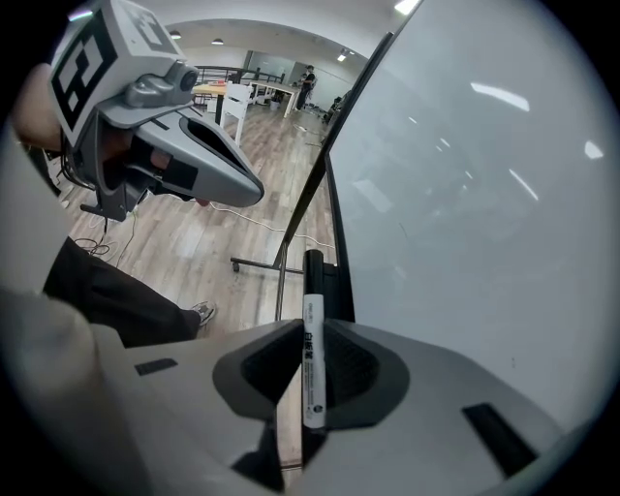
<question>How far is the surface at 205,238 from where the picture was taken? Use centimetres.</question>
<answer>~92 cm</answer>
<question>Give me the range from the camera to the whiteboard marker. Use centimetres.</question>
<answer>~11 cm</answer>
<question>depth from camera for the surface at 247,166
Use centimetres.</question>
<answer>~11 cm</answer>
